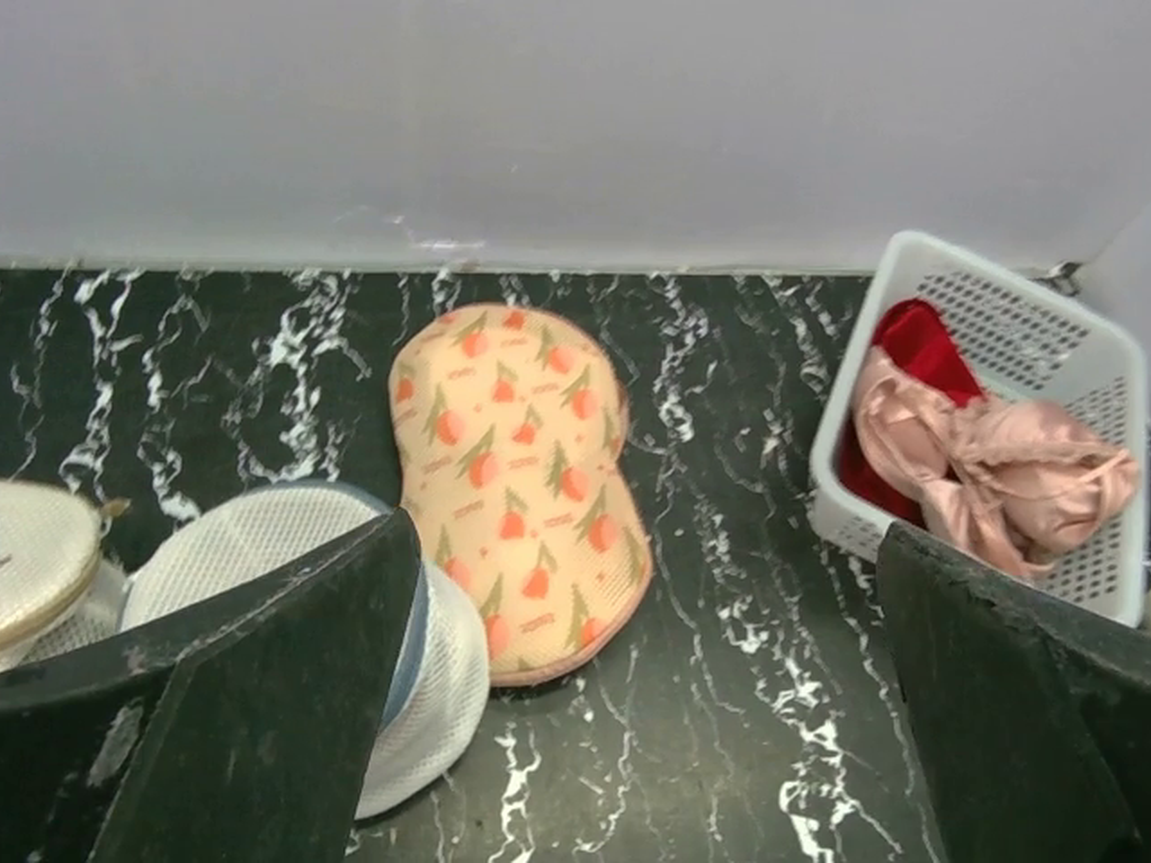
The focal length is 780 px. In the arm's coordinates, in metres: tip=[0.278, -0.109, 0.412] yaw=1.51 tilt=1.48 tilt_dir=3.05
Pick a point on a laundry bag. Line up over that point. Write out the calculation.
Laundry bag: pixel (283, 520)
Spot straight below the gripper: (489, 831)
Gap right in the picture: about -0.136 m
Gap up in the picture: about 0.132 m
Picture right, in the arm's axes = (cos(yaw), sin(yaw)) = (cos(1.51), sin(1.51)) = (0.061, 0.998)
Picture up, in the arm's axes = (-sin(yaw), cos(yaw)) = (-0.998, 0.061)
Move = gap right * picture right + gap up * picture up = -0.136 * (0.061, 0.998) + 0.132 * (-0.998, 0.061) = (-0.140, -0.128) m
Target = tip + move = (0.278, -0.109) + (-0.140, -0.128) = (0.138, -0.237) m
Distance to move = sqrt((-0.140)^2 + (-0.128)^2) = 0.190 m
Already lined up (within 0.02 m)? 0.190 >= 0.02, so no
